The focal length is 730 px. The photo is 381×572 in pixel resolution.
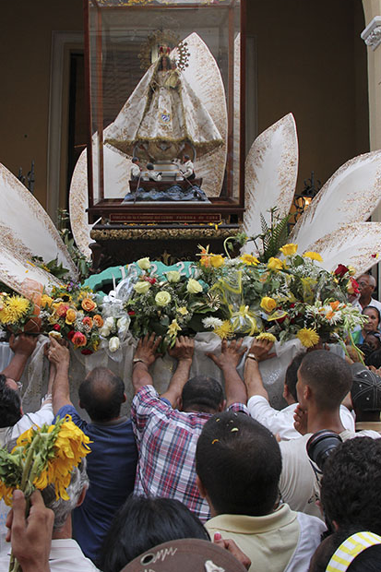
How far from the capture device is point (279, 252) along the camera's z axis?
17.1 ft

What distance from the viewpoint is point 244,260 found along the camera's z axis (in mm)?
4503

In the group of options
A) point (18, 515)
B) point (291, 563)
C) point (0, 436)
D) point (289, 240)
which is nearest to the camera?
point (18, 515)

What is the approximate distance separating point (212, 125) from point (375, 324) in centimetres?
219

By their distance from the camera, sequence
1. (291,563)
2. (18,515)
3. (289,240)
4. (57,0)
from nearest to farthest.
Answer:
(18,515) → (291,563) → (289,240) → (57,0)

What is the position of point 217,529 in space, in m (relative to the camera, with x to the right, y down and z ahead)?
(0.07, 0.63, 1.87)

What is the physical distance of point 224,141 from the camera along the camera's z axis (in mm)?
6347

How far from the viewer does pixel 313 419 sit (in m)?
2.61

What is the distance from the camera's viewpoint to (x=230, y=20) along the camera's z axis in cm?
635

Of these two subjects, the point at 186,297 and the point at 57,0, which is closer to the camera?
the point at 186,297

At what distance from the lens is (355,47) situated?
11.9 meters

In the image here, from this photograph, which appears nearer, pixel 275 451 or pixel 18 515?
pixel 18 515

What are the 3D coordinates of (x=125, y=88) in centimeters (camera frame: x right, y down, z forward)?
(-57, -171, 628)

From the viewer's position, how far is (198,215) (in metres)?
5.60

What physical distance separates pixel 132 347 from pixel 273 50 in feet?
29.1

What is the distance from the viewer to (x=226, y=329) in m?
4.01

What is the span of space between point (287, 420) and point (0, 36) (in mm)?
10261

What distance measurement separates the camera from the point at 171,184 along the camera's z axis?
583 centimetres

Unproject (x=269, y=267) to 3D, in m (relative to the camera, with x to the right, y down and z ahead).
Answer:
(0.47, -0.11, 4.35)

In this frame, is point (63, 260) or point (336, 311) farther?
point (63, 260)

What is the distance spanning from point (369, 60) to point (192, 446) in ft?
21.9

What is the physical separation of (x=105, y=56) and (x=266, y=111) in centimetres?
577

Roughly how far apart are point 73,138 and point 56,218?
1.46 metres
